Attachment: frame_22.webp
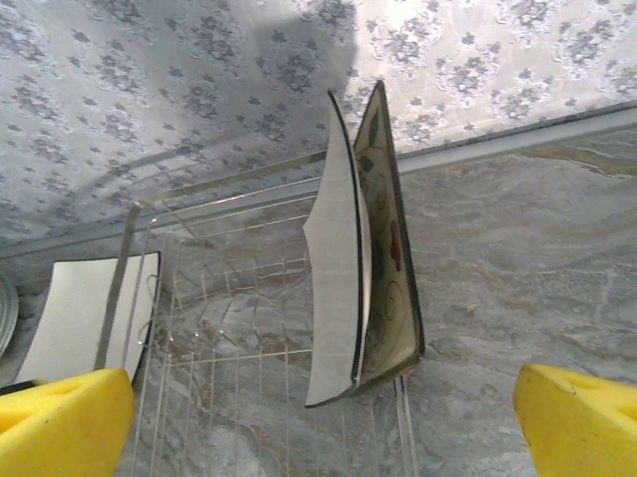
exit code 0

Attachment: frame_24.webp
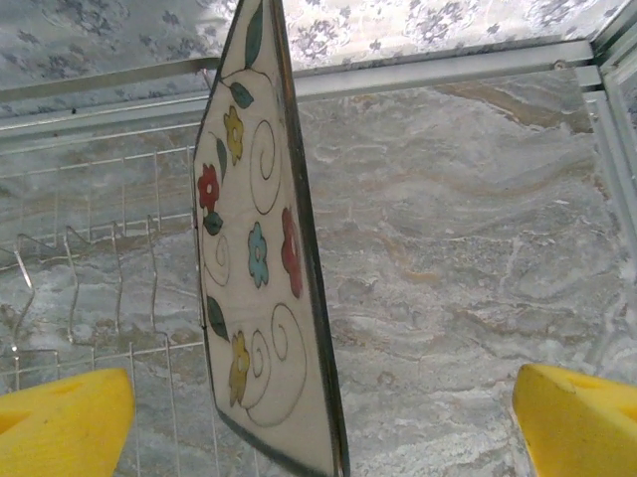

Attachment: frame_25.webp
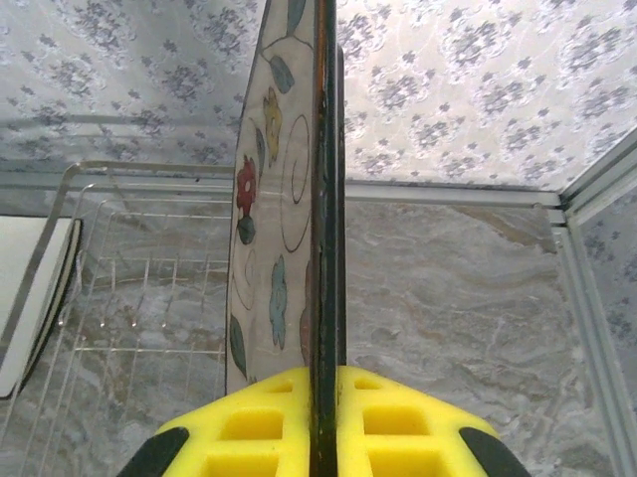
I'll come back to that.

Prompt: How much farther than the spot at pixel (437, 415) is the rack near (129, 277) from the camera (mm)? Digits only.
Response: 422

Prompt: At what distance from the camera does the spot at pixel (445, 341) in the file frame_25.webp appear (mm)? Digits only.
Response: 473

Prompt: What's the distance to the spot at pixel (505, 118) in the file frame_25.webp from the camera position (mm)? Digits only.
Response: 454

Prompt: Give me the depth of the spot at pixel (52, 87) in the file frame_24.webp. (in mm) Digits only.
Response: 268

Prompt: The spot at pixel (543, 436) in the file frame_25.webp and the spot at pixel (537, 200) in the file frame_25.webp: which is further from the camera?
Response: spot at pixel (537, 200) in the file frame_25.webp

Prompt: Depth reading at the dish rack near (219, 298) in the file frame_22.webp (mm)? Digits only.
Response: 517

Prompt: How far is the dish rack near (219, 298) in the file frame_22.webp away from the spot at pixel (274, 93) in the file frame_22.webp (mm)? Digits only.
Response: 269

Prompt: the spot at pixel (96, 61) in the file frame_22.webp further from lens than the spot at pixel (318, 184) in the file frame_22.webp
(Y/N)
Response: N.

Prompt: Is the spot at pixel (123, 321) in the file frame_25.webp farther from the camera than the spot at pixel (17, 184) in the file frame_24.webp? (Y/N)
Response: Y.

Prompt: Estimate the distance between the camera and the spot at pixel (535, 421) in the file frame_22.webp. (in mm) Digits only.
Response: 86

